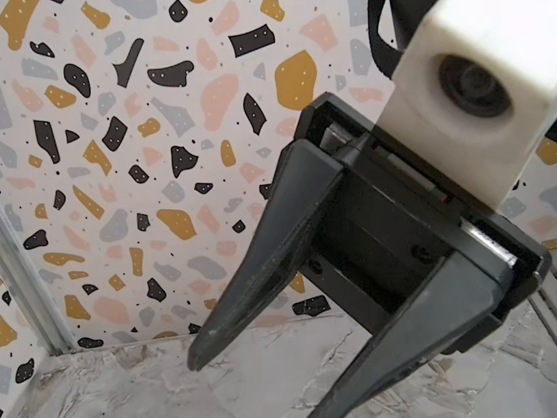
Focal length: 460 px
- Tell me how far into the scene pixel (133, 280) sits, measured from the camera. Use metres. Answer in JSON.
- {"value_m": 0.725}
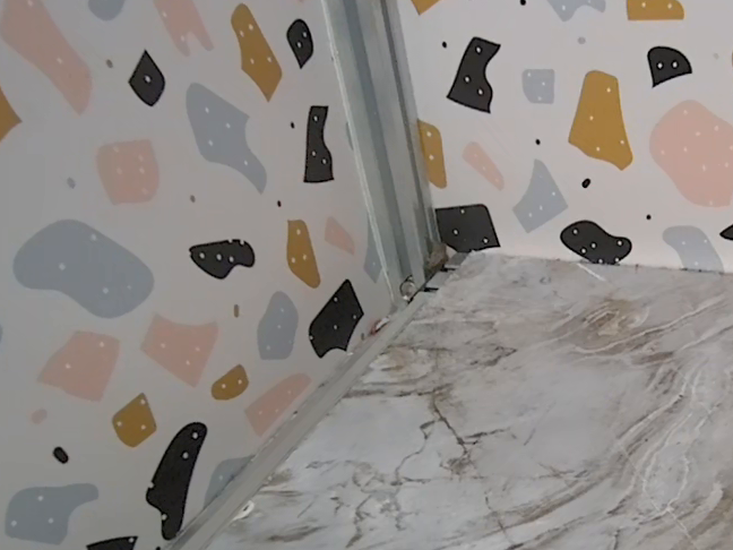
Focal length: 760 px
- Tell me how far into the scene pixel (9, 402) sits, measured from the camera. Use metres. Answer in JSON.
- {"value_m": 0.353}
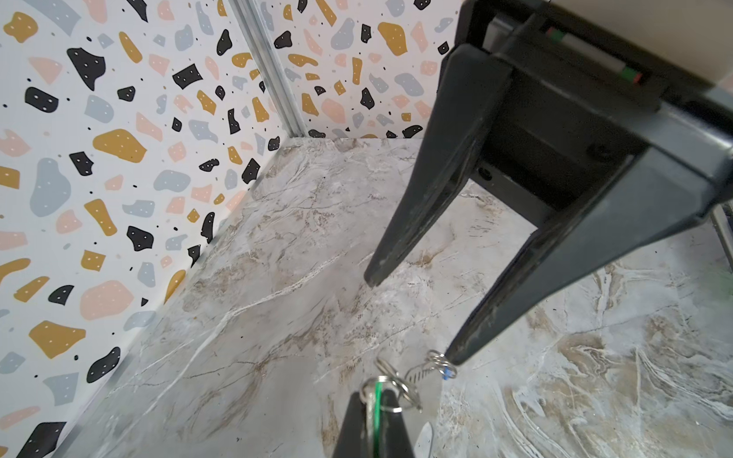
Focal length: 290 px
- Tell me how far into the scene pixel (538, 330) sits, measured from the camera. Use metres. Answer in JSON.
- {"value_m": 0.323}
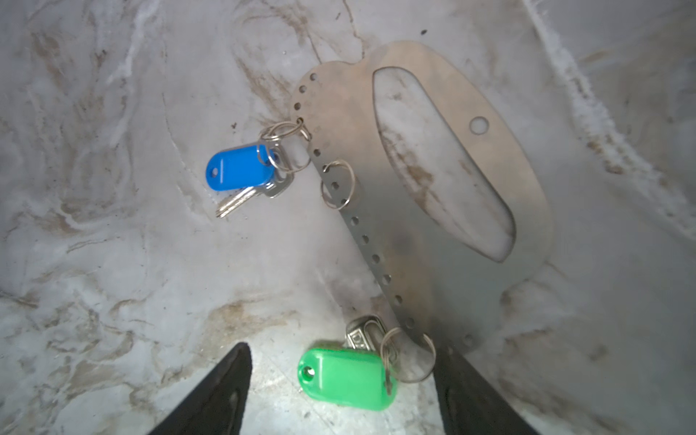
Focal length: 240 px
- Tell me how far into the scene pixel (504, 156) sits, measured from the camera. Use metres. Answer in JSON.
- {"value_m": 0.109}
